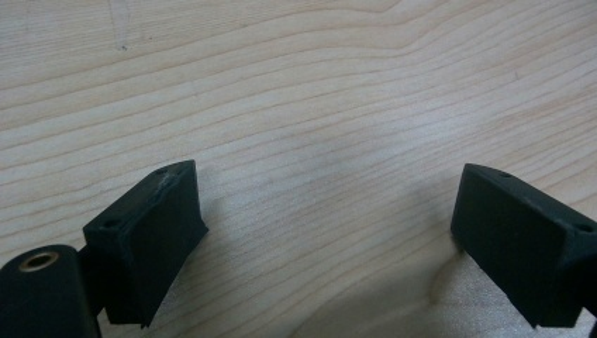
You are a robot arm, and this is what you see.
In terms of depth, which comes first from the camera: point [537, 273] or point [204, 78]?
Point [537, 273].

Could you tell me how far apart point [104, 242] and point [537, 273] really are? Measure in mm.
87 millimetres.

distance from camera to point [363, 321]? Measure in mm.
89 millimetres.

Which is the more faraway one, point [66, 97] or point [104, 242]?
Point [66, 97].

In this picture, how far from the camera is point [416, 85]? Measure in mm.
127 millimetres.

Check whether the distance from the camera to point [34, 164] exceeds 200 millimetres. True or false?
False.

Let me check the distance from point [34, 164] to point [416, 85]. Measure in mm.
151 millimetres.

Quick check: how far is point [204, 78] from point [66, 97]? Measure in mm.
57 millimetres.

